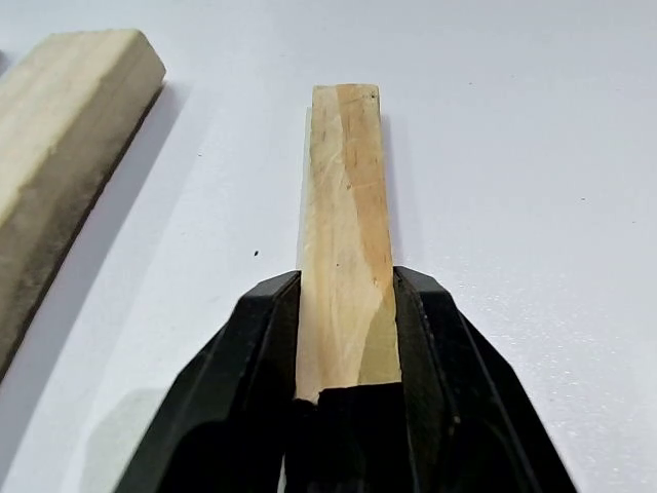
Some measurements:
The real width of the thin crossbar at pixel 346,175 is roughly 2.9 cm.
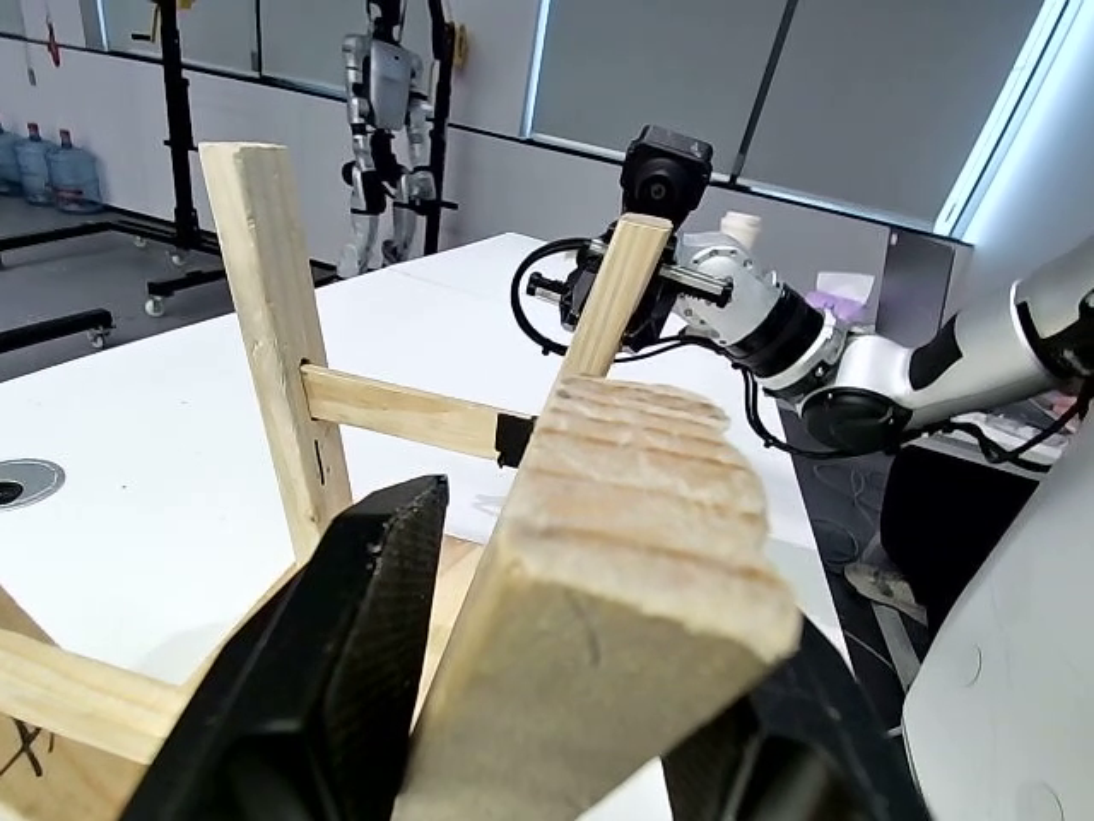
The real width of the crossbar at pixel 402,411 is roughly 2.2 cm.
